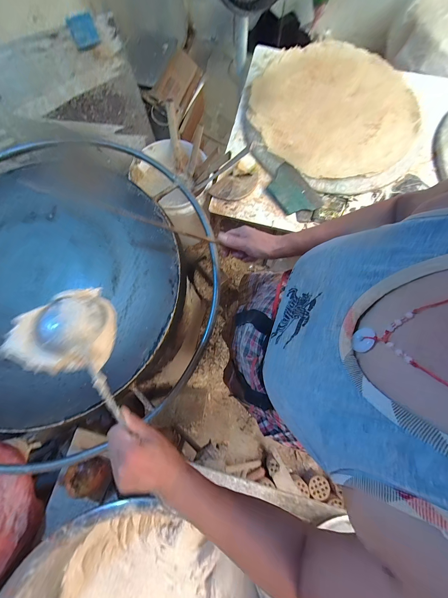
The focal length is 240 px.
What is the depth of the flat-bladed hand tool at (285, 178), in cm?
80.6
